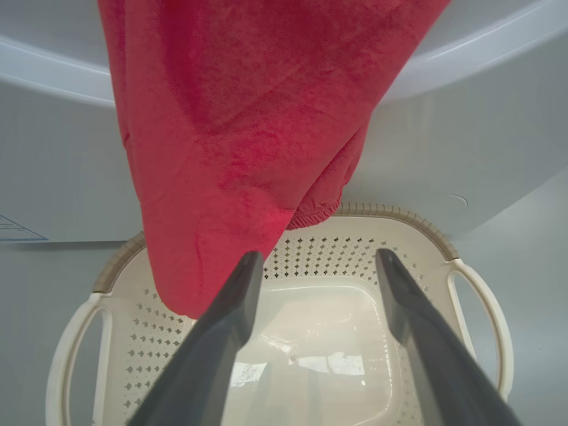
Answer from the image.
### How far is the point at x=67, y=132 from where the picture was taken?
a: 0.583 meters
b: 0.327 meters
c: 0.183 meters
c

### How far away does the point at x=486, y=25 sit from the point where this was shot?
a: 0.035 meters
b: 0.069 meters
c: 0.138 meters
d: 0.018 meters
c

### Now determine: the point at x=542, y=406 or the point at x=359, y=123, which is farther from the camera?
a: the point at x=542, y=406
b: the point at x=359, y=123
a

